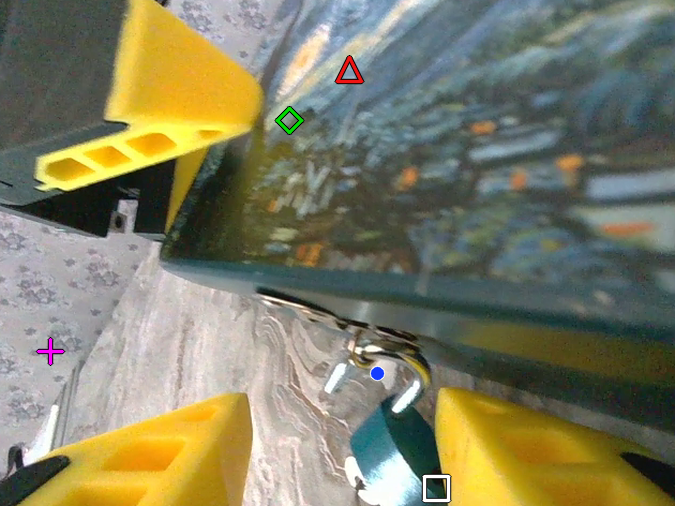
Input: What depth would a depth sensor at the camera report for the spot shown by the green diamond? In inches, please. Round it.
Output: ~4 inches
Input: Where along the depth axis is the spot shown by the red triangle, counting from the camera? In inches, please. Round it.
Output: ~3 inches
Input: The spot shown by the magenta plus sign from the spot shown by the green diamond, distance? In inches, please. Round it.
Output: ~28 inches
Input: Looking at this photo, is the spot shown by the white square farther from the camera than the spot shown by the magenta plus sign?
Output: no
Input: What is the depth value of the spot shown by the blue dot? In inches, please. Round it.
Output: ~6 inches
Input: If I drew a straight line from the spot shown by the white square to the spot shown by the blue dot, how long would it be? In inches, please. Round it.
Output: ~2 inches
